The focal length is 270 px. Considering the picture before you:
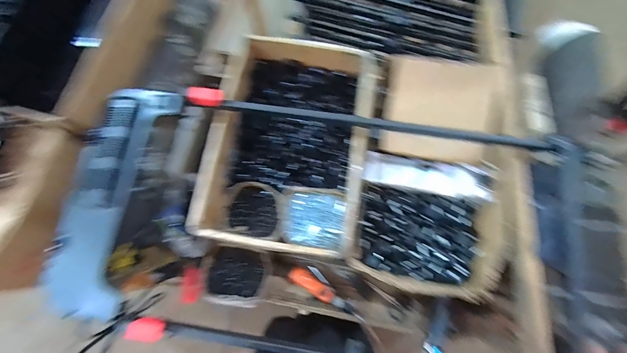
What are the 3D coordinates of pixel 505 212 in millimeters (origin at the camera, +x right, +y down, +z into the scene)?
(445, 84, 632)

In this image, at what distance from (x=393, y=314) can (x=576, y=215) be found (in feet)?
1.52

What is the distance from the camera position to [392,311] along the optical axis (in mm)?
734

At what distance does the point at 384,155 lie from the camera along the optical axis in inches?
28.43

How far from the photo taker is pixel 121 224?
0.58 m

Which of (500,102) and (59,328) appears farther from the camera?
(59,328)

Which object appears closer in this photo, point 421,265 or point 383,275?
point 383,275

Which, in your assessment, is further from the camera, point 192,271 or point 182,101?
point 192,271

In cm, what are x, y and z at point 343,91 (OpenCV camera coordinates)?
(8.7, -24.4, 78.3)

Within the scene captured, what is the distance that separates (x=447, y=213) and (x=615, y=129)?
1.557 feet

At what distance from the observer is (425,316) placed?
27.48 inches

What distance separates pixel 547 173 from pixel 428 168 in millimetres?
241

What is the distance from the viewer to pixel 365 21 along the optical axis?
145.7 cm

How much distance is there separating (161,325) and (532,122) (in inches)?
36.61

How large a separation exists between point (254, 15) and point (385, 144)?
0.83 metres

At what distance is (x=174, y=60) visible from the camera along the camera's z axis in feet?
2.40

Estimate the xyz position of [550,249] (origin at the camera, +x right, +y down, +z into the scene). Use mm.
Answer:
(477, 147, 549)

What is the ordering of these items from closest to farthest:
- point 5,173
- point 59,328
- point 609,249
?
point 5,173 → point 609,249 → point 59,328

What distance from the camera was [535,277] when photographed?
0.56 metres

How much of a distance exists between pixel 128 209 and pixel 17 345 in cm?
147.5

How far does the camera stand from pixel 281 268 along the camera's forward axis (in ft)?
2.46

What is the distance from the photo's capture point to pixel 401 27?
1407 millimetres

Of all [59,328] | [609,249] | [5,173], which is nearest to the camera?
[5,173]
